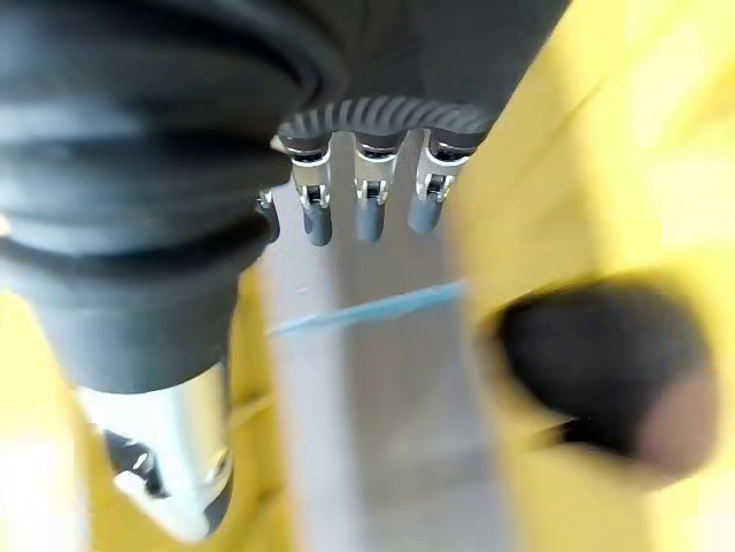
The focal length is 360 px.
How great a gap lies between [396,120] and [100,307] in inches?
2.81

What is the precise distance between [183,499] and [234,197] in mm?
88

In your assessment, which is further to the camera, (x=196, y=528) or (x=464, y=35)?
(x=196, y=528)

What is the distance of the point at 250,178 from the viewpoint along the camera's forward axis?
2.28 inches

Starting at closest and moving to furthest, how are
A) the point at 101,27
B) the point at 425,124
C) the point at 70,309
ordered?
the point at 101,27
the point at 70,309
the point at 425,124

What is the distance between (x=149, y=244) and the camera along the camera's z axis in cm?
5.5

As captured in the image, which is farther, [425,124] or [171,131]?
[425,124]

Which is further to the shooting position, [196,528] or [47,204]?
[196,528]

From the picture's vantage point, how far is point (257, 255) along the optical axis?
6.9 cm

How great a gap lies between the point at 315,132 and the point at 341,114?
0.034 feet

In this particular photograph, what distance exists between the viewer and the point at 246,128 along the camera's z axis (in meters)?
0.05

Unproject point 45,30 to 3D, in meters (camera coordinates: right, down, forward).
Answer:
(-0.031, -0.027, 0.036)

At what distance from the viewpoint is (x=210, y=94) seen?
47 millimetres

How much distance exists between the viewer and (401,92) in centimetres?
7.5

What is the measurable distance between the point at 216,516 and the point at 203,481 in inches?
0.88

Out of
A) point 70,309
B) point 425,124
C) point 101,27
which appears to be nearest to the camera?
point 101,27

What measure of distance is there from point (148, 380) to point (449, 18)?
3.38 inches

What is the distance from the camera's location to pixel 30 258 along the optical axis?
52 millimetres

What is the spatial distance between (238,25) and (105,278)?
0.04 metres

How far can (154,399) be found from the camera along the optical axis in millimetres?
76

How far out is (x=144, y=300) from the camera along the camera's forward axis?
58 millimetres

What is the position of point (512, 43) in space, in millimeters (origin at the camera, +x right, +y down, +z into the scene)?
(30, -46, 67)

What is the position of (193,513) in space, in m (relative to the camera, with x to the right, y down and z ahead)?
(-0.045, 0.063, 0.105)
